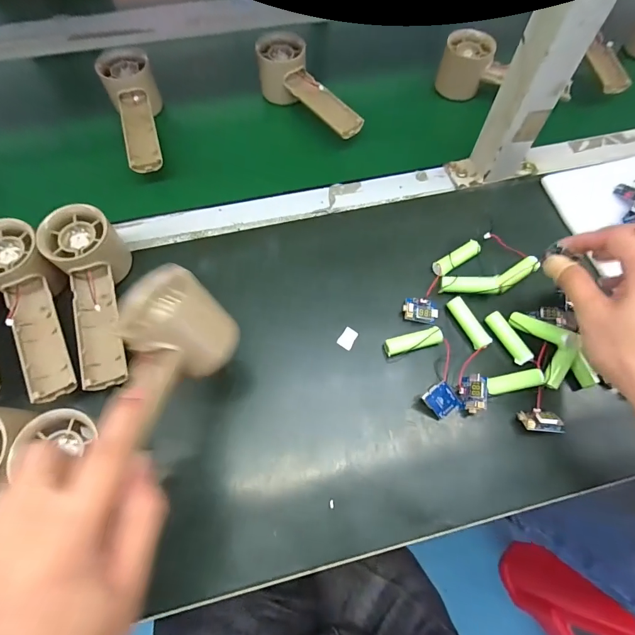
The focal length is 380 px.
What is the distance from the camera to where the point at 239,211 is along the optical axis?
16.07 inches

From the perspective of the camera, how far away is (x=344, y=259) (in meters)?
0.38

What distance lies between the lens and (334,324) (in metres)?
0.35

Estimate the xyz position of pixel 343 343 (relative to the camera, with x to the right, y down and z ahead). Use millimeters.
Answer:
(23, 23, 344)

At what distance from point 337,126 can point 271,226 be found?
13.9 centimetres

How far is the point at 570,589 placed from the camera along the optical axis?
2.674 ft

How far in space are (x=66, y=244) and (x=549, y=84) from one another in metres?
0.44

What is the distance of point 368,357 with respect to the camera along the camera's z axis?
34.1cm

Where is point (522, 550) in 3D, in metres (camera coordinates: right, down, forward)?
(0.489, 0.556, 0.918)

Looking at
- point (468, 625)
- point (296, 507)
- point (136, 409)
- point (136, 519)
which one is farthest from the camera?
point (468, 625)

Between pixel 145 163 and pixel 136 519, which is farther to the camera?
pixel 145 163

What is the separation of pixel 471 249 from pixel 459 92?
25.3cm

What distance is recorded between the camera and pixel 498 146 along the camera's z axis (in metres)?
0.38

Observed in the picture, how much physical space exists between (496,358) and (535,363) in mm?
31

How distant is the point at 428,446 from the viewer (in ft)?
1.02

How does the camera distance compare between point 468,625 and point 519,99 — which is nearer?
point 519,99

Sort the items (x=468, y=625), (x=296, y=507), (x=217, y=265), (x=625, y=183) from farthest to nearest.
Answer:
(x=468, y=625) → (x=625, y=183) → (x=217, y=265) → (x=296, y=507)

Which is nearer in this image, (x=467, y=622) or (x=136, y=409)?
(x=136, y=409)

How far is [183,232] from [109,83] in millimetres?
202

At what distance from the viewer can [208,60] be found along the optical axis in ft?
1.50

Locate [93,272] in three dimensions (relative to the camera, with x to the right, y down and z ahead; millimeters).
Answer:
(-192, -39, 330)

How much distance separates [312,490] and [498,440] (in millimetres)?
156

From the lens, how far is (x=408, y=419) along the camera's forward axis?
321mm
